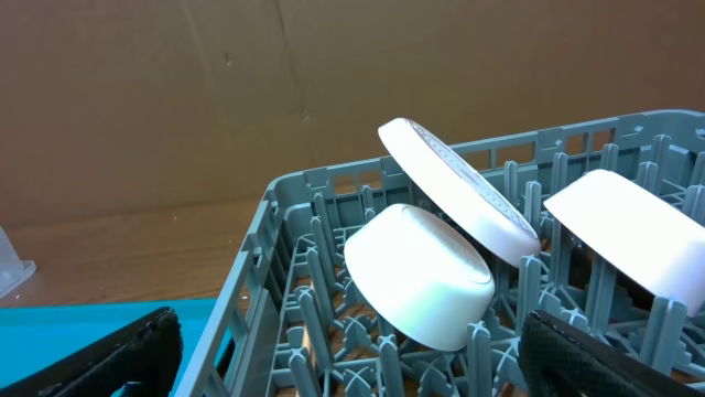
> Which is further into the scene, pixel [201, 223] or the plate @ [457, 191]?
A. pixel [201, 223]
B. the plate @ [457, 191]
A. pixel [201, 223]
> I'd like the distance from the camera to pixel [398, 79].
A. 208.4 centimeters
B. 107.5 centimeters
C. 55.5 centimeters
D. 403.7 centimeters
C. 55.5 centimeters
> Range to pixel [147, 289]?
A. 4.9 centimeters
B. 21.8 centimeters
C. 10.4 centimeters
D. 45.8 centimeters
D. 45.8 centimeters
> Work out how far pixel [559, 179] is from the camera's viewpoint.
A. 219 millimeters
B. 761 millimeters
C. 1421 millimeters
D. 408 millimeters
D. 408 millimeters
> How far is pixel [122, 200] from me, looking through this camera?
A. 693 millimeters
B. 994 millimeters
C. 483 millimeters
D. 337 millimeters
A. 693 millimeters
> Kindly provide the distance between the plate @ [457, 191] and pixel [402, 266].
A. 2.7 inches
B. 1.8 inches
A. 2.7 inches
